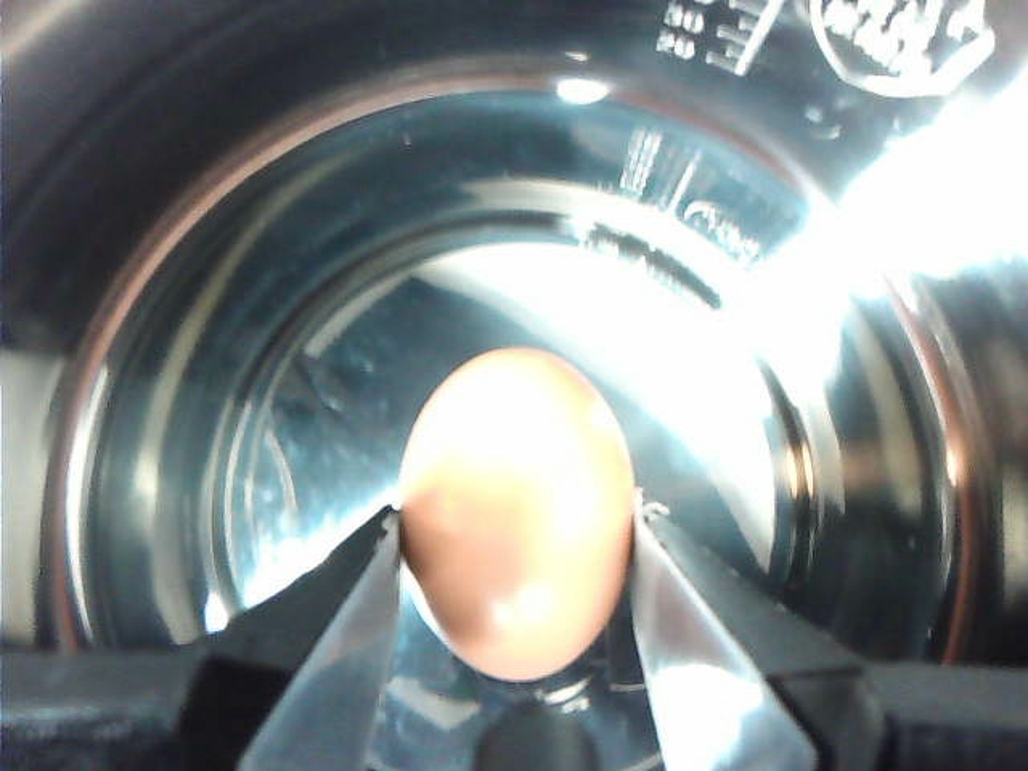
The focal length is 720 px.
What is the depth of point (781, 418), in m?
0.17
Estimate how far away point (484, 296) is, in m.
0.17
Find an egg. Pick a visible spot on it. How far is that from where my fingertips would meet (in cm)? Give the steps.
Where the fingertips would meet: at (526, 523), depth ≈ 13.4 cm
Egg: at (516, 473), depth ≈ 11.9 cm
Forward = object depth − fingertip depth = 11.9 − 13.4 = -1.5 cm
Right of the fingertips ≈ -0.2 cm
Down from the fingertips ≈ -1.1 cm
Distance = √(forward² + right² + down²) = √((-1.5)² + (-0.2)² + (-1.1)²) = 1.9 cm
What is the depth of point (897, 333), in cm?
13.5
